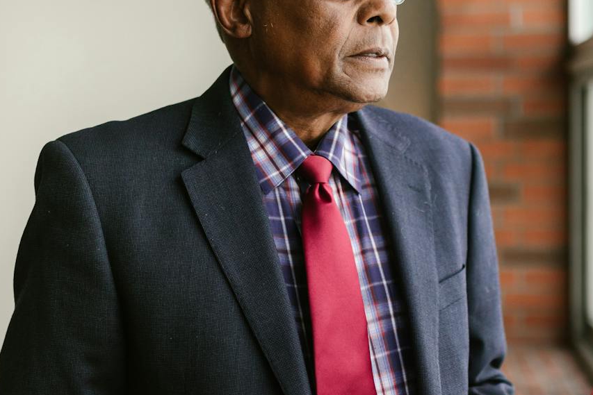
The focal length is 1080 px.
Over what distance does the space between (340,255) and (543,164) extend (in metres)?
3.53

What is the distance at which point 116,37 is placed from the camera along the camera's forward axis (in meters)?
4.78

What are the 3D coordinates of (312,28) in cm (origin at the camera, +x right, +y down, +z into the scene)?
(2, -20, 128)

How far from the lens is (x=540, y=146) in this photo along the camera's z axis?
460cm

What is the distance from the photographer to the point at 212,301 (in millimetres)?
1202

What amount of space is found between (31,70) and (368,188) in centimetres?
368

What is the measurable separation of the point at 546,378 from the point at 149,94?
2.10m

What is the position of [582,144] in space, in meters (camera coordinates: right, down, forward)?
(1.22, -0.23, 4.52)

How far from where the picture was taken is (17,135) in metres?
4.74

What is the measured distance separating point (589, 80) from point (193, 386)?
3.41m

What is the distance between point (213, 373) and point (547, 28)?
12.1 ft

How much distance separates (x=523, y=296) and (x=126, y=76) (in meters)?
1.96

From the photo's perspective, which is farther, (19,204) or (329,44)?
(19,204)

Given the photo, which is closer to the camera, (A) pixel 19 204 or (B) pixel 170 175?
(B) pixel 170 175

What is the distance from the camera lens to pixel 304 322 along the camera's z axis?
122 centimetres

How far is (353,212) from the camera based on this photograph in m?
1.30

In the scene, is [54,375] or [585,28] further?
[585,28]

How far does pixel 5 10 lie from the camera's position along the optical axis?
4.78 metres

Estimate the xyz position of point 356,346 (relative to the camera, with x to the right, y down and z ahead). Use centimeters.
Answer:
(7, 17, 120)

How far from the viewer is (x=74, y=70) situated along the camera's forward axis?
478cm

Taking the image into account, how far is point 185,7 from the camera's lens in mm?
4753
